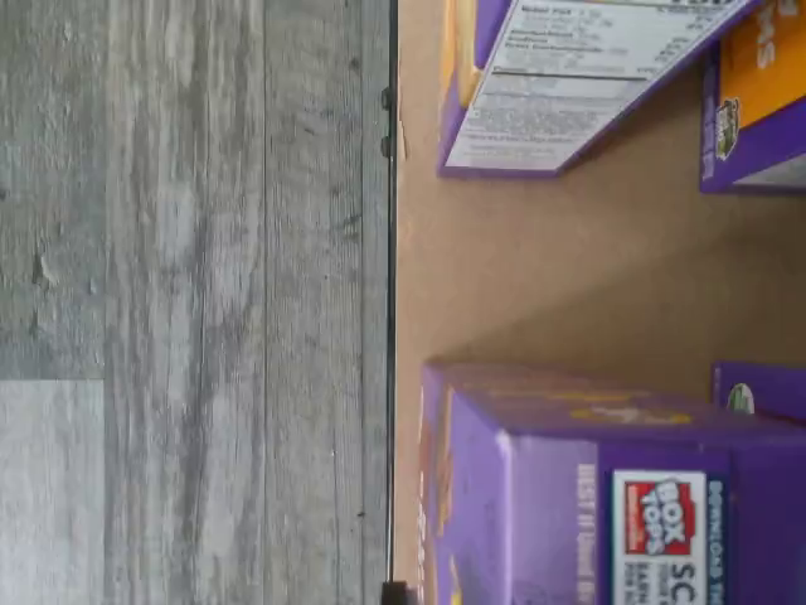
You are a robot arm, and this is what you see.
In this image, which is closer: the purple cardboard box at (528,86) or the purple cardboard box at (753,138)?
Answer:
The purple cardboard box at (528,86).
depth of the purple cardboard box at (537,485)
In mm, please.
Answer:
~104 millimeters.
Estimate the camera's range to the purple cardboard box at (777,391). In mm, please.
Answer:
~253 millimeters.
